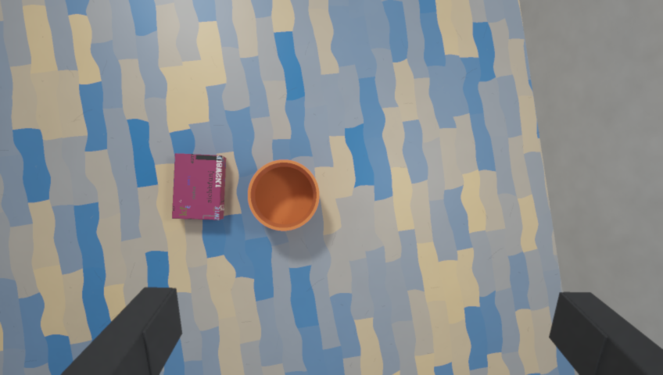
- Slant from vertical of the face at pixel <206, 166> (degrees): 90
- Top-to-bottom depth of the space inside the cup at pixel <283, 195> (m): 0.053
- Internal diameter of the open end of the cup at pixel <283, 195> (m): 0.069
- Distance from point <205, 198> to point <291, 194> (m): 0.097
